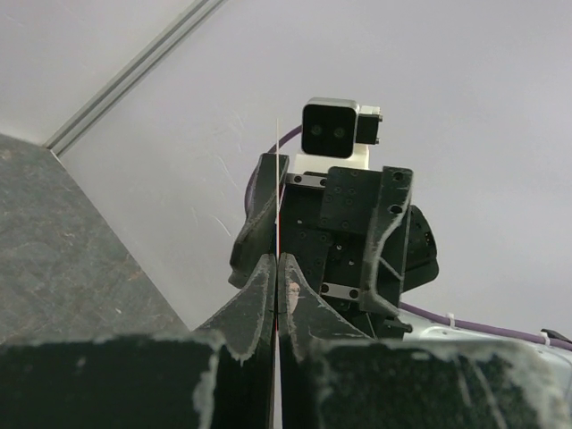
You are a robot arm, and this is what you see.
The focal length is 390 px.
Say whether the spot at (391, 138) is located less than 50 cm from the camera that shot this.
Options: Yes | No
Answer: No
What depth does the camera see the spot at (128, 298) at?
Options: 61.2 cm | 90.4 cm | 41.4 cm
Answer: 61.2 cm
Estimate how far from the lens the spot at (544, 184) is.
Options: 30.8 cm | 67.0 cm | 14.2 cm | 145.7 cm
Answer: 67.0 cm
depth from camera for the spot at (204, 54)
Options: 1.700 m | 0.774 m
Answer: 0.774 m
